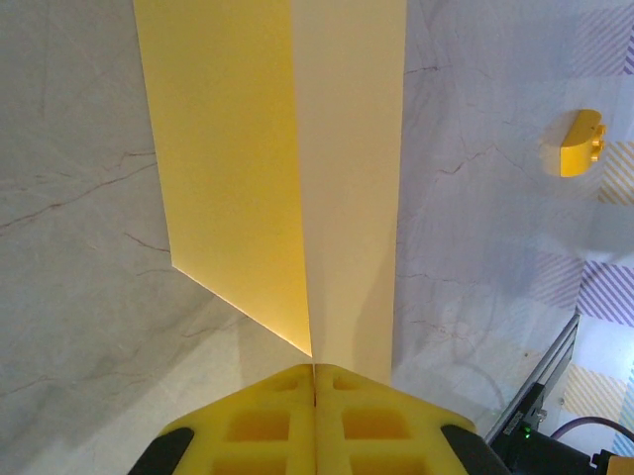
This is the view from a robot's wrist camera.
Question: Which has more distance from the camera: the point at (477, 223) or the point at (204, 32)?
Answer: The point at (477, 223) is further away.

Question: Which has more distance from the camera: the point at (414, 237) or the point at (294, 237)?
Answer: The point at (414, 237) is further away.

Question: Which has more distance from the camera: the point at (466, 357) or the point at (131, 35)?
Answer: The point at (466, 357) is further away.

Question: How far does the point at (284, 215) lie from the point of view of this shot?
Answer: I'd say 7.0 cm.

